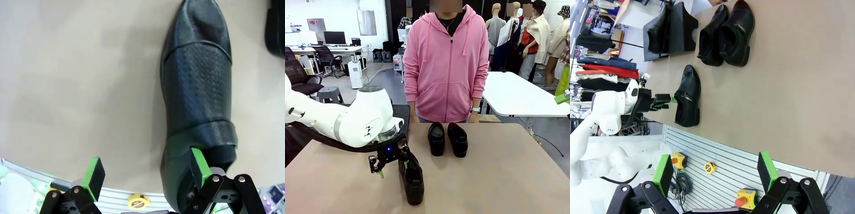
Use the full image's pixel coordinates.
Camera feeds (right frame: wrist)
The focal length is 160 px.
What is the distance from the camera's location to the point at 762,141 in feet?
1.599

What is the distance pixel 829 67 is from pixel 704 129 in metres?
0.507

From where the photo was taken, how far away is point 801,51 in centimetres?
40.4

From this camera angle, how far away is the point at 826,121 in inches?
14.05

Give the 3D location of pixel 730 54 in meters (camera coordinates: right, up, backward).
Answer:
(0.056, 0.173, -0.479)

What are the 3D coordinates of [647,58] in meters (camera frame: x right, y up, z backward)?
(-0.421, 0.332, -0.941)

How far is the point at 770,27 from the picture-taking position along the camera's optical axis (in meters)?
0.468

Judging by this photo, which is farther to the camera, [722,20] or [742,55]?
[722,20]

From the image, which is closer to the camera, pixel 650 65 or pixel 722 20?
pixel 722 20

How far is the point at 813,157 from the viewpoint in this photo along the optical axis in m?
0.375

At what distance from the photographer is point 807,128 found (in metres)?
0.395

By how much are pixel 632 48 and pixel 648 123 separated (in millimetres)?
2654

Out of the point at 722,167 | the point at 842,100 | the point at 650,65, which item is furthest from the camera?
the point at 650,65

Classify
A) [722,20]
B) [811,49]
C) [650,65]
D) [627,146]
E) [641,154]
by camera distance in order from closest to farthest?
[811,49], [722,20], [641,154], [650,65], [627,146]

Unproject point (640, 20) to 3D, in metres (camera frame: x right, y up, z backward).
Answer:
(-1.767, 2.185, -3.244)

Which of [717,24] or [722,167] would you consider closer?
[717,24]

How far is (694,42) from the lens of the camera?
70.6 centimetres

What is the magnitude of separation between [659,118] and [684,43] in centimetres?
45.8

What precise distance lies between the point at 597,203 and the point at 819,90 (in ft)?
6.309

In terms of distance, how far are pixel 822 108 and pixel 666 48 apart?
28.55 inches

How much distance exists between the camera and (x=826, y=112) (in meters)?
0.357

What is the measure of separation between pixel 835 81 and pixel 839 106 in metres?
0.069

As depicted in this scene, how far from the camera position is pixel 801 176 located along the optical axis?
1.649 ft
